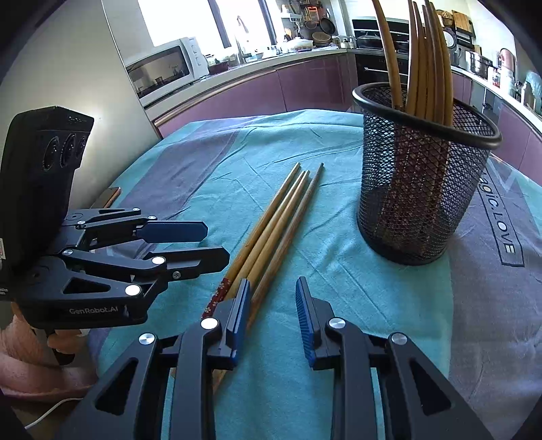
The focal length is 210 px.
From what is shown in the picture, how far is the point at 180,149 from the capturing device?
310 millimetres

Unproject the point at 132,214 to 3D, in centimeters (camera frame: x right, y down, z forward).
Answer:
(-11.9, -1.7, 14.8)

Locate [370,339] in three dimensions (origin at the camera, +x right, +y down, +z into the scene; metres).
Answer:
(0.040, 0.043, 0.071)

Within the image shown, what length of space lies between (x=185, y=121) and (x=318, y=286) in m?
0.69

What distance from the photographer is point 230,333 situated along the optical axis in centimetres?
7.4

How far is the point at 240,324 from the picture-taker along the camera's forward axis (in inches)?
3.21

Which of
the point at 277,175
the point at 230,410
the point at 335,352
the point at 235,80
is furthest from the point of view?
the point at 235,80

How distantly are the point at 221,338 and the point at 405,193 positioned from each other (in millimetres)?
106

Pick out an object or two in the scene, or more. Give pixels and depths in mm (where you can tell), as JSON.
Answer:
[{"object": "phone", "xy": [107, 196], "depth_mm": 288}, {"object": "microwave", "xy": [166, 69]}]

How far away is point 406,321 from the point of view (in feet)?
0.31

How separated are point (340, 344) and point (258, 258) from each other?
8.4cm

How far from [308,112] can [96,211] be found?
30.8cm

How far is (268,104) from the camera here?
880 mm

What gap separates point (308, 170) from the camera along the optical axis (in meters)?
0.20

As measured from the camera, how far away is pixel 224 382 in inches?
3.80

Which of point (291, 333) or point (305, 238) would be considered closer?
point (291, 333)

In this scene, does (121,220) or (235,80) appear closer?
(121,220)

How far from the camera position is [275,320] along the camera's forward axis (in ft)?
0.38
